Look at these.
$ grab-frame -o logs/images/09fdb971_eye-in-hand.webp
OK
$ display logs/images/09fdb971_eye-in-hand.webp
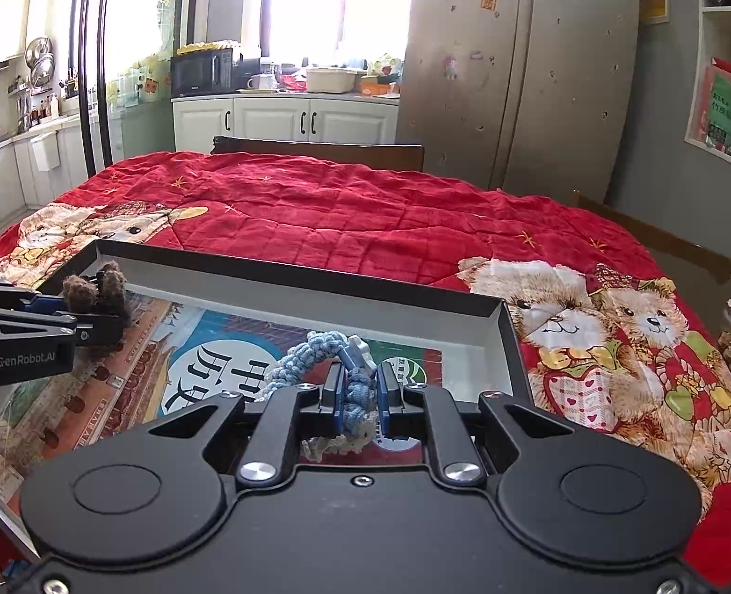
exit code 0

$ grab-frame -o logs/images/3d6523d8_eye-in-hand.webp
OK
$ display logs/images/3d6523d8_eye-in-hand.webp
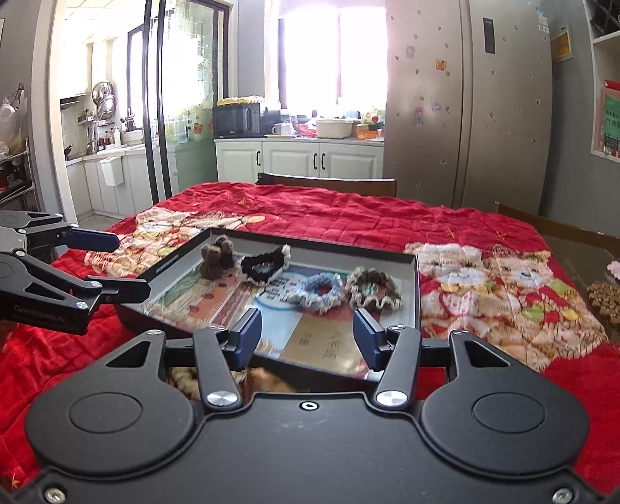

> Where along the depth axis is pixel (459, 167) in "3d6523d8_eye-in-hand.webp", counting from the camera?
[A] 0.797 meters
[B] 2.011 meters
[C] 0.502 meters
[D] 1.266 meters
D
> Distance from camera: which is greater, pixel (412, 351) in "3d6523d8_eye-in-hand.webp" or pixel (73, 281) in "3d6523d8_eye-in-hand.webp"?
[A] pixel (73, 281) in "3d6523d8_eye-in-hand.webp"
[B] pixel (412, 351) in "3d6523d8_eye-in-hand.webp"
A
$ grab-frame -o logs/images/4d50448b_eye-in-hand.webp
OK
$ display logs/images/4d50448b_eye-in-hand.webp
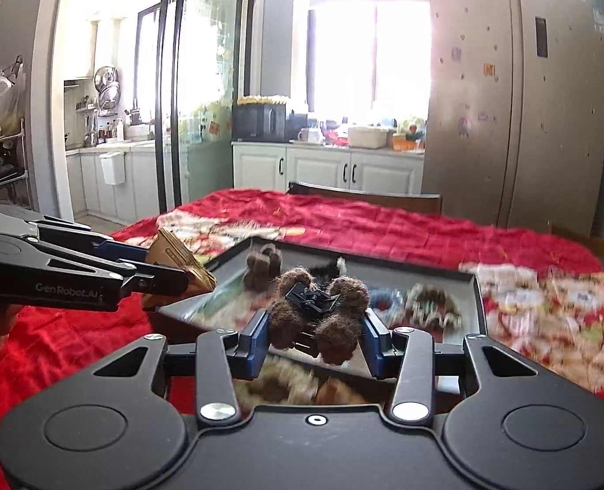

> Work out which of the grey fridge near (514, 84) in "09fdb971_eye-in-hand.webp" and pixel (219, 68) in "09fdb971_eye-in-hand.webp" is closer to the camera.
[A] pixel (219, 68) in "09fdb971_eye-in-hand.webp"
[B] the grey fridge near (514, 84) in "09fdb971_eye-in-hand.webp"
B
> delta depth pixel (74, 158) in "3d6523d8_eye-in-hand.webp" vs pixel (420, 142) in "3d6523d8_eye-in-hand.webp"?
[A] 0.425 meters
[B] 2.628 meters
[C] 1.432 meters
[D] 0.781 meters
C
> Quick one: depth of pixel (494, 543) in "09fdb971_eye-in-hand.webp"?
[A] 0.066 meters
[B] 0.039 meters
B
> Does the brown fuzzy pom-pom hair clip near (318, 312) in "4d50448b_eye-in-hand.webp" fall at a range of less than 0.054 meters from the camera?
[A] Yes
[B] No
B
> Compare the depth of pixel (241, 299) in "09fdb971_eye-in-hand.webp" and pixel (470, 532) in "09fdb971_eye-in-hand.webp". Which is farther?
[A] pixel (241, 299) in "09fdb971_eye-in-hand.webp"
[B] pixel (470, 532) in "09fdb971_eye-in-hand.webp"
A
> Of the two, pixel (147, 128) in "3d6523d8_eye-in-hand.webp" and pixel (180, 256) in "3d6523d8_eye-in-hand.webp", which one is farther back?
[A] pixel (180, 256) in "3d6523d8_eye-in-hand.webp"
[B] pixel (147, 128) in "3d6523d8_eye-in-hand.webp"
B
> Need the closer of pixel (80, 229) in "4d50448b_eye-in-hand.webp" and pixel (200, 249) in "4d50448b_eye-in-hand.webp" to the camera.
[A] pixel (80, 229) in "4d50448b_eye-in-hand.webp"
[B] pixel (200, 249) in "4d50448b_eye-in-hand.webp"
A
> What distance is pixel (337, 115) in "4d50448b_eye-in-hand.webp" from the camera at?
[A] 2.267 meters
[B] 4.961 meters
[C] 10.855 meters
A
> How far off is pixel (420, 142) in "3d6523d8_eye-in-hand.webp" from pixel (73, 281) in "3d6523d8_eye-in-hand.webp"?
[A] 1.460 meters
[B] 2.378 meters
A
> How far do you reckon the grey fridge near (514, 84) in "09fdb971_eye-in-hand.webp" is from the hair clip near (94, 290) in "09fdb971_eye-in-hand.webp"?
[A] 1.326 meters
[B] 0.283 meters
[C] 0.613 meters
A
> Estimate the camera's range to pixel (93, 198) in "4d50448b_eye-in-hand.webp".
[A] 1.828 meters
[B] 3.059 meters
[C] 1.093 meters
B
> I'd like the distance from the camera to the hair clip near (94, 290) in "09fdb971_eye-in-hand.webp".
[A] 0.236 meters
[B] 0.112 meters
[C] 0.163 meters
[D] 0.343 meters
C
